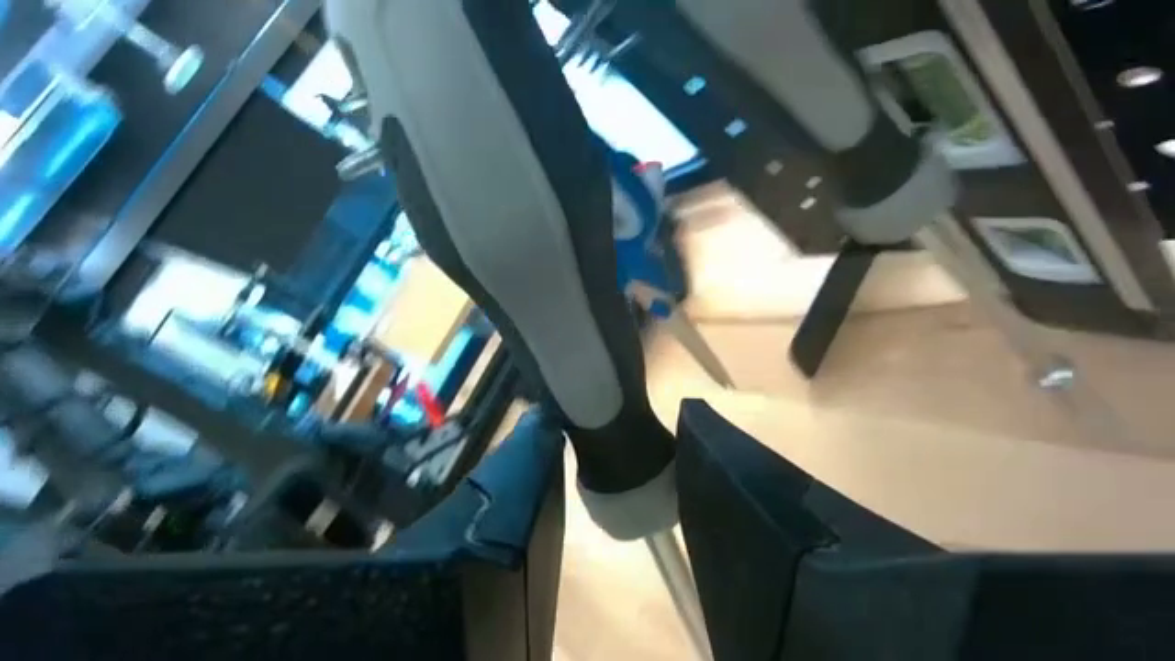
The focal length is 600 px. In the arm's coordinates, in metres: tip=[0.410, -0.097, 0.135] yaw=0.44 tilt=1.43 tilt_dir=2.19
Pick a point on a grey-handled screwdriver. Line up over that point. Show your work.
Grey-handled screwdriver: at (524, 219)
Going straight down, the gripper lands: below the picture
Gap right in the picture ≈ 0.023 m
Gap up in the picture ≈ -0.008 m (as if seen from straight overhead; perspective puts the point's pixel above the landing spot)
Picture right, in the arm's axes = (cos(yaw), sin(yaw)) = (cos(0.44), sin(0.44)) = (0.905, 0.426)
Picture up, in the arm's axes = (-sin(yaw), cos(yaw)) = (-0.426, 0.905)
Move = gap right * picture right + gap up * picture up = 0.023 * (0.905, 0.426) + (-0.008) * (-0.426, 0.905) = (0.024, 0.003) m
New position = tip + move = (0.410, -0.097) + (0.024, 0.003) = (0.434, -0.094) m
Distance to move = sqrt(0.024^2 + 0.003^2) = 0.024 m
Lined up before the move (within 0.02 m)? 0.024 >= 0.02, so no
